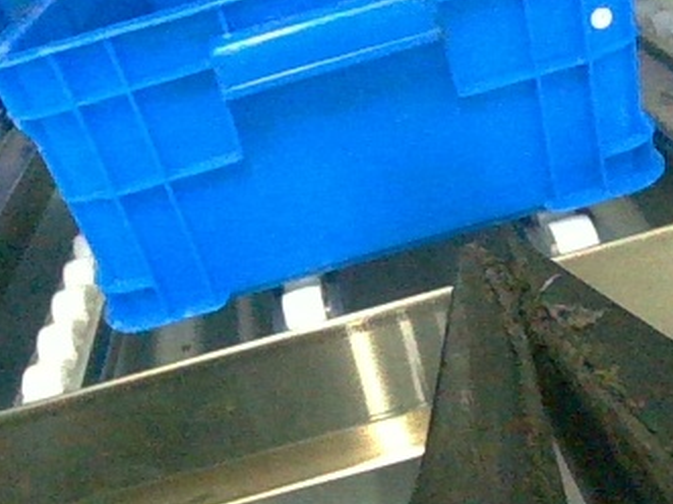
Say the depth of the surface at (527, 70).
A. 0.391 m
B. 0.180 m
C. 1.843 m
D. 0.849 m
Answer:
A.
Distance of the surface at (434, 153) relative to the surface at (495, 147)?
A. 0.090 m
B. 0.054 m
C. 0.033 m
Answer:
C.
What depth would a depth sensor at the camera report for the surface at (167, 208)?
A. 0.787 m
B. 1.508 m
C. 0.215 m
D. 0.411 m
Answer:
D.
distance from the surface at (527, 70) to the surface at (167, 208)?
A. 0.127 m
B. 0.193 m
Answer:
B.
